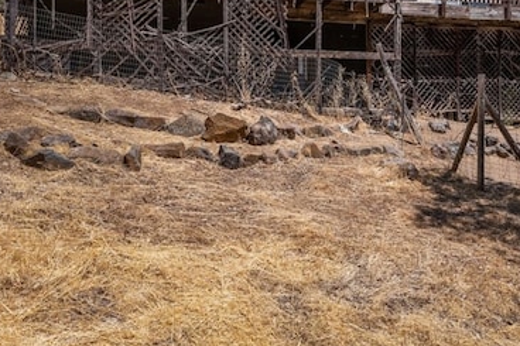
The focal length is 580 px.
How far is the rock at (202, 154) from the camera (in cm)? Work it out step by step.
Edge pixels: (185, 151), (215, 156)
Physical span ≈ 36.2 cm
Span in pixels = √((215 - 185)² + (156 - 151)²) = 30 px
Distance = focal length · physical span / span in pixels = 580 · 36.2 / 30 = 699.9 cm
